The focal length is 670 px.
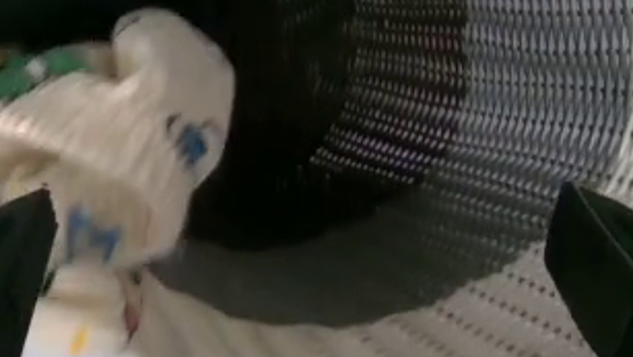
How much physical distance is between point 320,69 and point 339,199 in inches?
5.36

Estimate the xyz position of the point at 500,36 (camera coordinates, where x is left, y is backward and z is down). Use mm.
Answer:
(-148, -572, -116)

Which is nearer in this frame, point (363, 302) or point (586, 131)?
point (363, 302)

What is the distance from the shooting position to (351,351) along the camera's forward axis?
373 millimetres

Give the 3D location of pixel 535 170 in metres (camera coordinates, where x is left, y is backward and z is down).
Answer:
(-0.173, -0.553, -0.005)

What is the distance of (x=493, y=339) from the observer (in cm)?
39.8

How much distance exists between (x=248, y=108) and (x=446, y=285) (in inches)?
11.51

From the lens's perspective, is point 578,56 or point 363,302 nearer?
point 363,302

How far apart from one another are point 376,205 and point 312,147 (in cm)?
11.4

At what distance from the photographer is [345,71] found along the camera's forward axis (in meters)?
0.670

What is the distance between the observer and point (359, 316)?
42.1 cm

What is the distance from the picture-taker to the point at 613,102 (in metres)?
0.517

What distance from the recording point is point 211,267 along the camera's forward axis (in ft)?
1.530

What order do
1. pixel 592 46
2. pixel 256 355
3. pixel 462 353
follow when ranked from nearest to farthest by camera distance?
pixel 256 355 < pixel 462 353 < pixel 592 46

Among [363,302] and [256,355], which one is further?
[363,302]

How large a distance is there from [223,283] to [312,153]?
269 mm

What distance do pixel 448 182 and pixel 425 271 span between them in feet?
0.423

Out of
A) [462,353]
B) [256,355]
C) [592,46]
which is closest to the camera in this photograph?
[256,355]

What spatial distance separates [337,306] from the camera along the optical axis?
433 millimetres

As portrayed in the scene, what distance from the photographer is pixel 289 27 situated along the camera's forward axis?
0.657m

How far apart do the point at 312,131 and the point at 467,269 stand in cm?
25.5

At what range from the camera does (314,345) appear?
369 millimetres

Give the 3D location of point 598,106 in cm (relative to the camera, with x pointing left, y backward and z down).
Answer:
(-21.0, -52.5, -5.3)
